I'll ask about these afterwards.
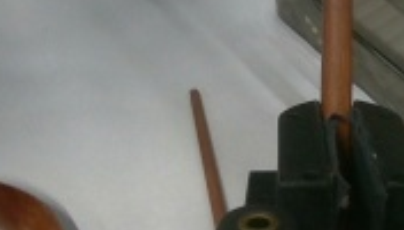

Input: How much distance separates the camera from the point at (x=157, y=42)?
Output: roughly 27.0 centimeters
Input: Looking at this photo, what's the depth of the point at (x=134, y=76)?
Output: roughly 25.9 centimeters
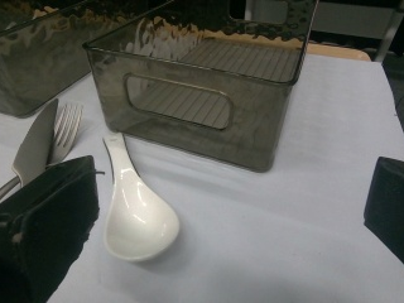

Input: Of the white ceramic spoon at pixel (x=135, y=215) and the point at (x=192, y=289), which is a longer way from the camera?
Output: the white ceramic spoon at pixel (x=135, y=215)
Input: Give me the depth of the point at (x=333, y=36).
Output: roughly 153.3 centimeters
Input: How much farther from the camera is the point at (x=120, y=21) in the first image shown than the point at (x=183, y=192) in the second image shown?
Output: 8.7 centimeters
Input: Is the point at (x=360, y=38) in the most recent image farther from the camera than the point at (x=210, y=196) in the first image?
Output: yes
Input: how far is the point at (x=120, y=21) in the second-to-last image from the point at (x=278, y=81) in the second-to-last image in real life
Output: roughly 9.7 centimeters
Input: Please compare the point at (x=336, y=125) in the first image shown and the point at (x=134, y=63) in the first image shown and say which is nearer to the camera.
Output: the point at (x=336, y=125) in the first image shown
